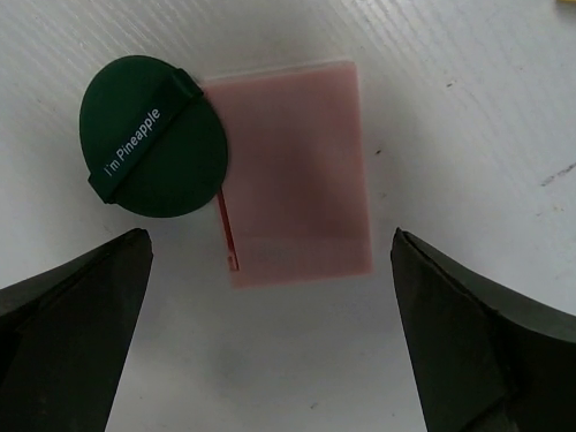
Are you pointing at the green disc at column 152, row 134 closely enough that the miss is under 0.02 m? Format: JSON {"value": false}
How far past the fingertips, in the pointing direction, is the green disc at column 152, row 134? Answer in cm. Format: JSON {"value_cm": 1.6}
